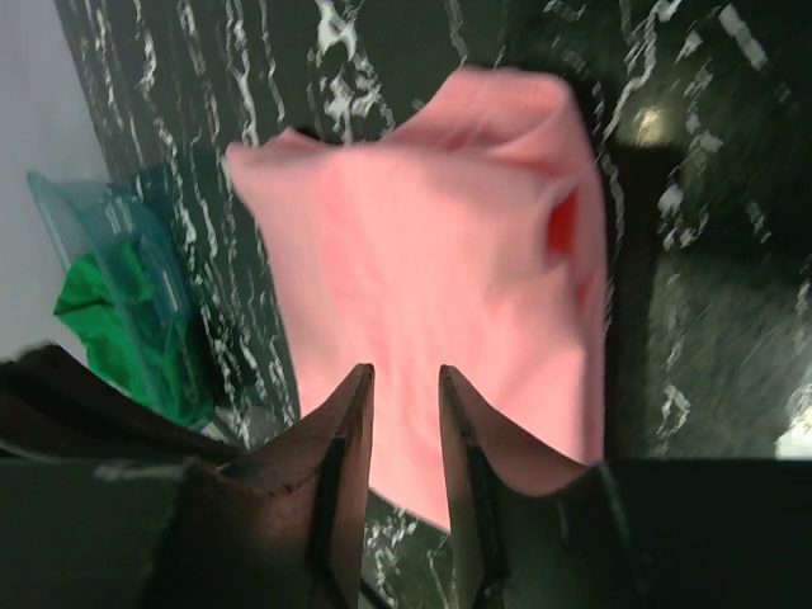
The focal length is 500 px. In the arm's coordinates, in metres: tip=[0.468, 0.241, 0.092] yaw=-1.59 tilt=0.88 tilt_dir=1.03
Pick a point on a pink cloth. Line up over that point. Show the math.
Pink cloth: pixel (444, 241)
Where the gripper would land: (505, 320)
Offset right in the picture ≈ -0.026 m
Offset up in the picture ≈ 0.024 m
Picture right, in the arm's axes = (cos(yaw), sin(yaw)) = (cos(-1.59), sin(-1.59)) = (-0.019, -1.000)
Picture up, in the arm's axes = (-sin(yaw), cos(yaw)) = (1.000, -0.019)
Move = offset right * picture right + offset up * picture up = -0.026 * (-0.019, -1.000) + 0.024 * (1.000, -0.019) = (0.024, 0.026) m
New position = tip + move = (0.468, 0.241) + (0.024, 0.026) = (0.492, 0.267) m
Distance to move = sqrt(0.024^2 + 0.026^2) = 0.035 m
Lined up before the move (within 0.02 m)? 0.035 >= 0.02, so no
